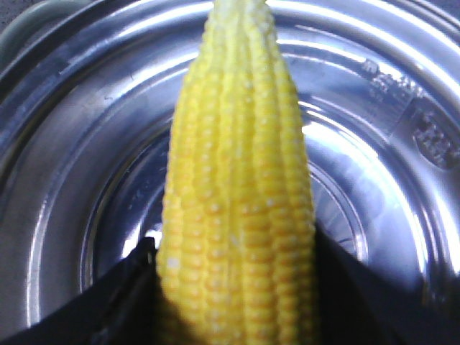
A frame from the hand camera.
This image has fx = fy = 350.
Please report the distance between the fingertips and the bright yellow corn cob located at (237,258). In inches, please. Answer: Approx. 1.3 inches.
